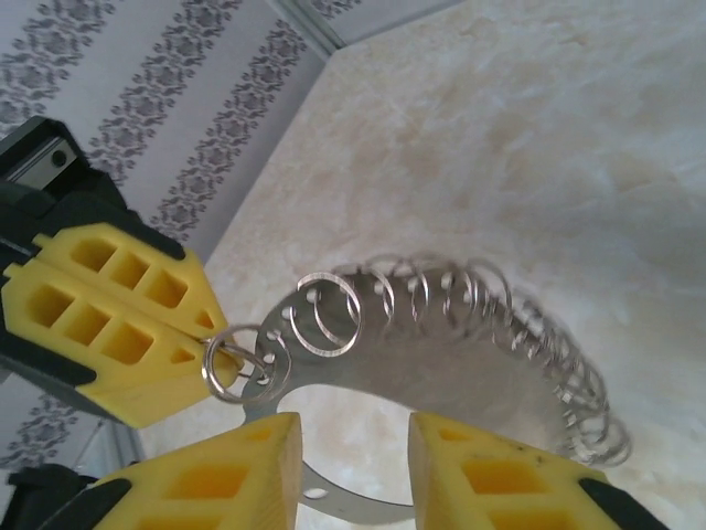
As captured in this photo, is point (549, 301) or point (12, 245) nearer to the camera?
point (12, 245)

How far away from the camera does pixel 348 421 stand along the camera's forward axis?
1.148 feet

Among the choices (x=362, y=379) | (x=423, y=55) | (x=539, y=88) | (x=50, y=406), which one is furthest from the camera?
(x=50, y=406)

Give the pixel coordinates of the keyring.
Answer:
[441, 381]

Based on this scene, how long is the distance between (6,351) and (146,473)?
0.224ft

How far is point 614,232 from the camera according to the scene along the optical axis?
0.881 ft

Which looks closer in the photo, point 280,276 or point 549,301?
point 549,301

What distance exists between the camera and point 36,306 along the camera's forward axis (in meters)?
0.114

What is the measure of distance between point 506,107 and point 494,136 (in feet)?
0.105

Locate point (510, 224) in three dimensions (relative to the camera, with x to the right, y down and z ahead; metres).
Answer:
(0.119, -0.034, 0.329)

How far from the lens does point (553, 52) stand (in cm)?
38.4

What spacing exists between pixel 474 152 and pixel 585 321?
197 millimetres

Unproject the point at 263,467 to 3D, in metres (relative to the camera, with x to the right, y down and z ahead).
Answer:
(-0.014, 0.031, 0.067)

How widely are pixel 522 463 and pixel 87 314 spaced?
113 mm

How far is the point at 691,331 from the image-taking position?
0.712 ft

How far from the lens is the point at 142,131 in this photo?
69.4 centimetres

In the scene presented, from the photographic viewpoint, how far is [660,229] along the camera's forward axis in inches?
9.87

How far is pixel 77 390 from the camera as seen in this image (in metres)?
0.109
